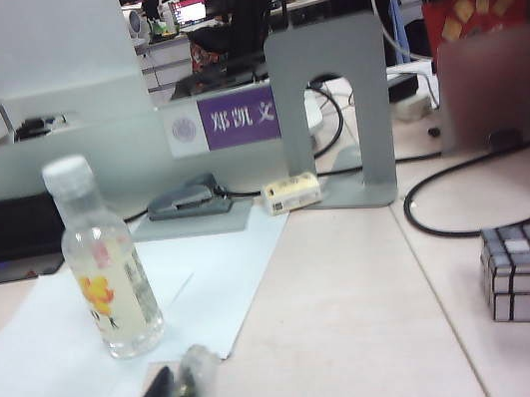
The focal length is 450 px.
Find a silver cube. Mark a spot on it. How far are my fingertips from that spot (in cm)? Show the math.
Where the fingertips would meet: pixel (174, 374), depth ≈ 9.6 cm
Silver cube: pixel (509, 269), depth ≈ 36.3 cm
Ahead = object depth - fingertip depth = 36.3 - 9.6 = 26.7 cm
Right of the fingertips ≈ 24.2 cm
Down from the fingertips ≈ 2.0 cm
Total distance = √(ahead² + right² + down²) = √(26.7² + 24.2² + 2.0²) = 36.1 cm
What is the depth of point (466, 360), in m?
0.36
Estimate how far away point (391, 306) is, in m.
0.43
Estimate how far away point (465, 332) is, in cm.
38.6
